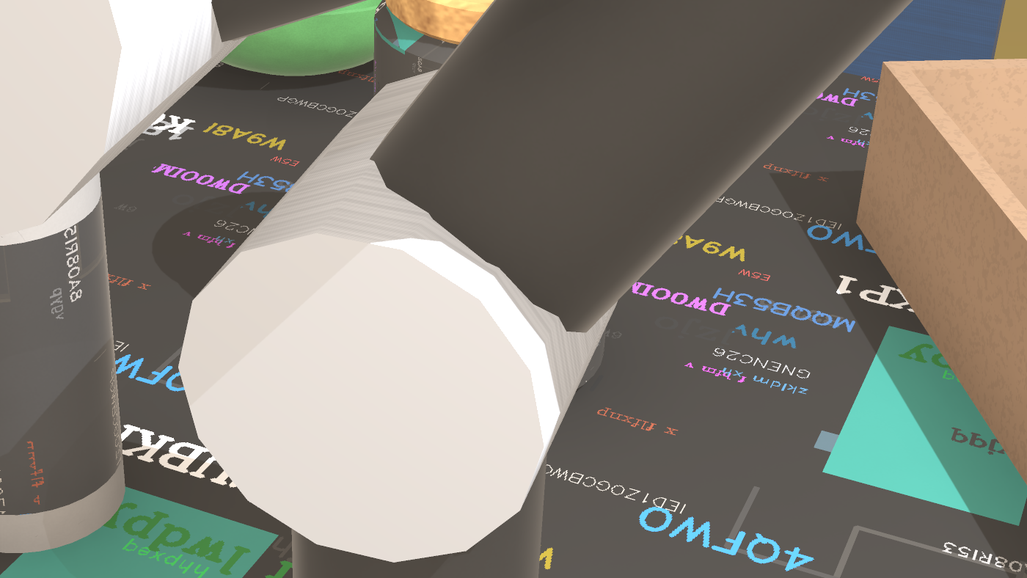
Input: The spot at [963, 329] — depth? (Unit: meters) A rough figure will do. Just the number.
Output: 0.66
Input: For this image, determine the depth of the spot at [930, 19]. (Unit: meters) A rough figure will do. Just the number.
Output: 2.34
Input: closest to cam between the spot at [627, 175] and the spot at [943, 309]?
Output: spot at [627, 175]
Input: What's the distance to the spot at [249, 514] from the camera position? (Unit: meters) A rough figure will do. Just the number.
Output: 0.58
